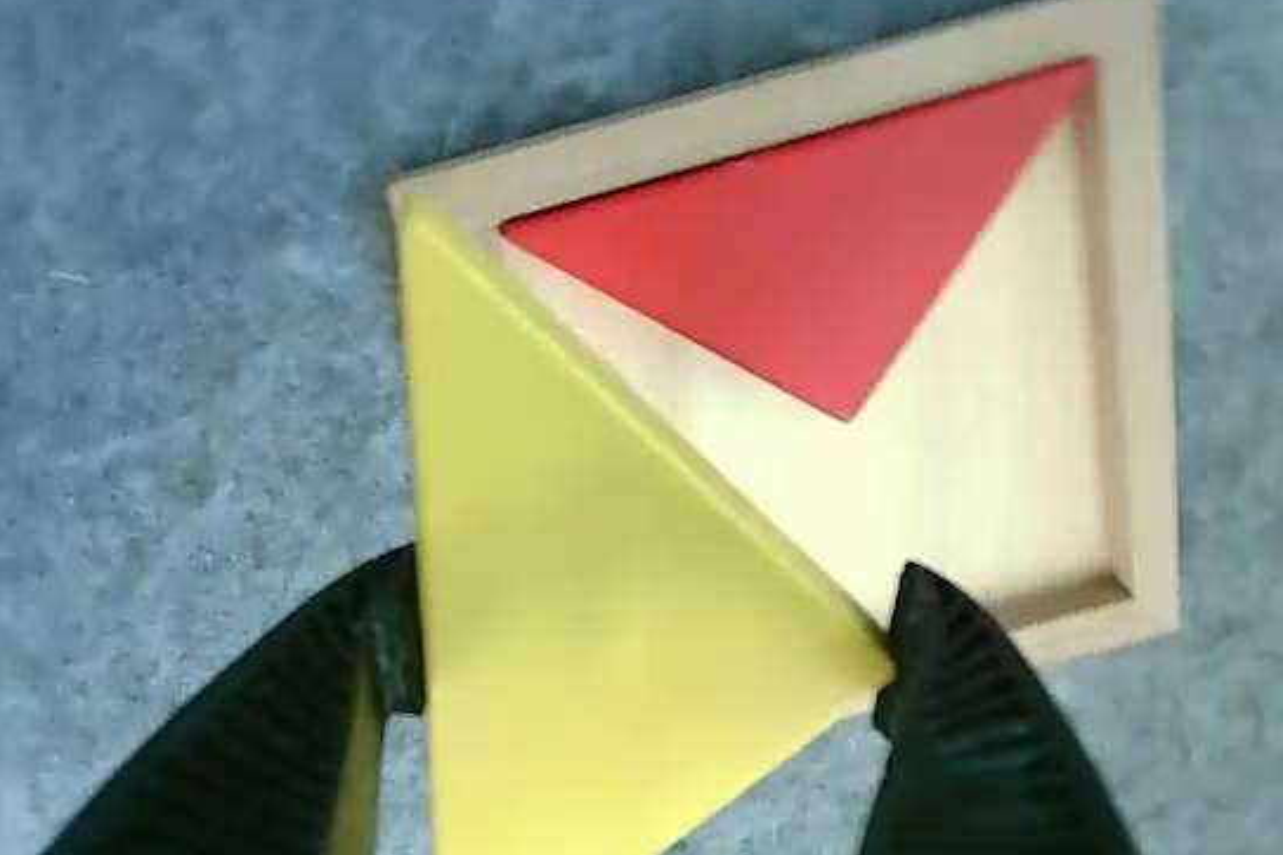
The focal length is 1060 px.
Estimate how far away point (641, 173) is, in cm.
16.3
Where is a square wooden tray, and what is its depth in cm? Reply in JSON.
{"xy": [1140, 289], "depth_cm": 17.9}
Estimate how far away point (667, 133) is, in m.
0.162
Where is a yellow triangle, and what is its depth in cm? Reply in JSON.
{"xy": [575, 622], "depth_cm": 11.1}
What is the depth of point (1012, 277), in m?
0.183
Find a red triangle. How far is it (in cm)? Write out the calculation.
Pixel: (811, 268)
Endpoints: (794, 139), (867, 396)
Size in pixels = √((867 − 794)² + (396 − 139)²) = 267 px
Real size ≈ 4.5 cm
Depth = focal length × real size / size in pixels = 1060 × 4.5 / 267 = 17.9 cm
